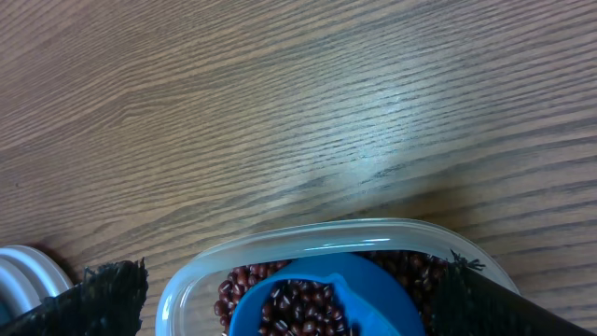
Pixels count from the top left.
Up or down in image to aim the jaws at the blue scoop at (373, 289) = down
remaining gripper advance to the blue scoop at (373, 289) (inches) = 0.6
the blue scoop at (373, 289) sideways correction (inches; count left as positive) = -1.2
